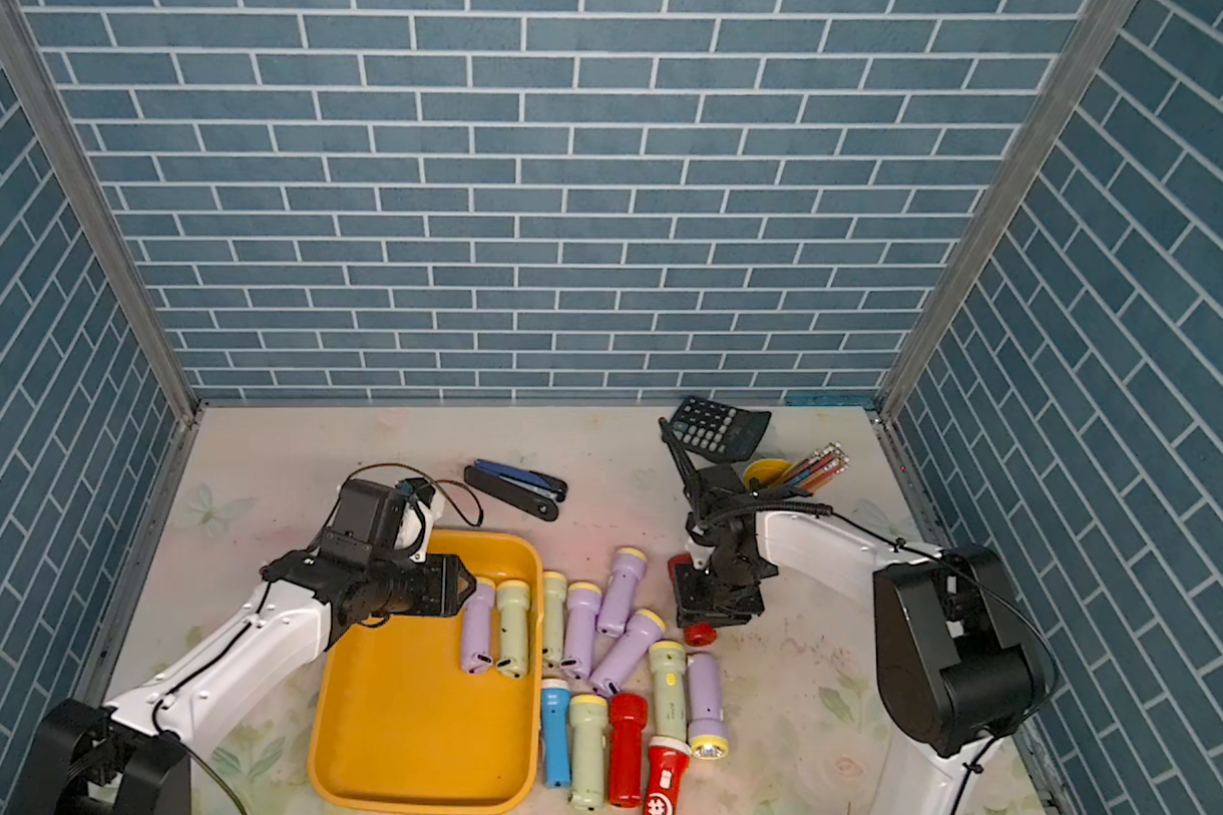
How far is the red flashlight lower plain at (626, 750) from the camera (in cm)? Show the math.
True size ≈ 12.9 cm
Edge pixels: (623, 808), (629, 691)
Apparent size = √((629 - 623)² + (808 - 691)²) = 117 px
Focal length ≈ 740 px
Distance from the camera = focal length · true size / apparent size = 740 · 12.9 / 117 = 81.6 cm
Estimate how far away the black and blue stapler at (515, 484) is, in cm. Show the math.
True size ≈ 15.4 cm
Edge pixels: (470, 462), (560, 505)
Apparent size = √((560 - 470)² + (505 - 462)²) = 100 px
Distance from the camera = focal length · true size / apparent size = 740 · 15.4 / 100 = 114.0 cm
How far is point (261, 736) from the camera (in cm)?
88.5
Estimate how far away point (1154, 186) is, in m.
0.77
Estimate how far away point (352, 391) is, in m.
1.28
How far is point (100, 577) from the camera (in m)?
1.03
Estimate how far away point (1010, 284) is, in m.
0.99
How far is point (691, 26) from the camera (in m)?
0.83
